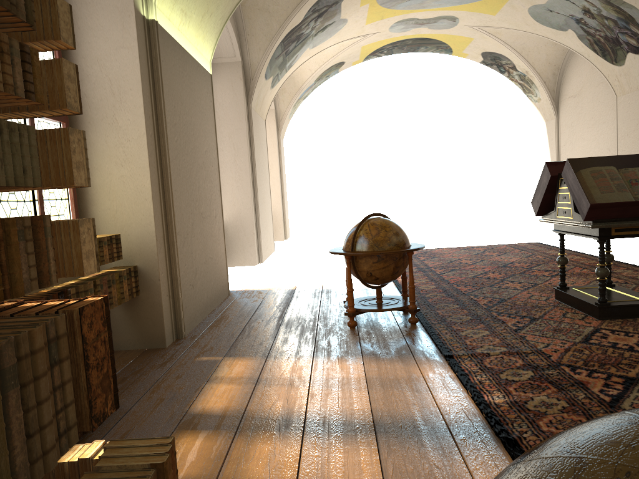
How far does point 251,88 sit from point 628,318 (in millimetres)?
10807

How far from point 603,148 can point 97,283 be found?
58.8ft

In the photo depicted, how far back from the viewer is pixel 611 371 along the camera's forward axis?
15.9ft

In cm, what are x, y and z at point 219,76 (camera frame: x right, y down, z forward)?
(-255, -444, 1409)

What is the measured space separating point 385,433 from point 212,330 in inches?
159

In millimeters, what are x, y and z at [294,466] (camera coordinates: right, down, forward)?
(-162, 1387, 3546)

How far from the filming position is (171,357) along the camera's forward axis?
627 centimetres

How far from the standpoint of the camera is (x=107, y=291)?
18.7 feet

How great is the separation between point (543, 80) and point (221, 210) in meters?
16.5

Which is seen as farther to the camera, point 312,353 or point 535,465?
point 312,353

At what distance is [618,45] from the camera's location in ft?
51.8

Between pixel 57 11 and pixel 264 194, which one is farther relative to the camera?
pixel 264 194

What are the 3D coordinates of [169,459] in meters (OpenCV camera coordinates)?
(-0.69, 0.96, 2.53)

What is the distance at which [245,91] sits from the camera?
14372 millimetres

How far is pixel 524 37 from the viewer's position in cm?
1981

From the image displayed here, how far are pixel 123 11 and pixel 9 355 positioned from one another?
17.9ft

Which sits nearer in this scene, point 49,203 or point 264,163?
point 49,203

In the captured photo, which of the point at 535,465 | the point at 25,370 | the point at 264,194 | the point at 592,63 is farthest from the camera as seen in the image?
the point at 592,63

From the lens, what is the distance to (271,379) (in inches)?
208

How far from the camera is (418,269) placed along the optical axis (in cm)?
1173

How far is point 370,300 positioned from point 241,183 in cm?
766

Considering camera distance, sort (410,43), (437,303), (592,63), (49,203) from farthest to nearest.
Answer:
(410,43) → (592,63) → (437,303) → (49,203)

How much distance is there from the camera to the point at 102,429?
4.35 m
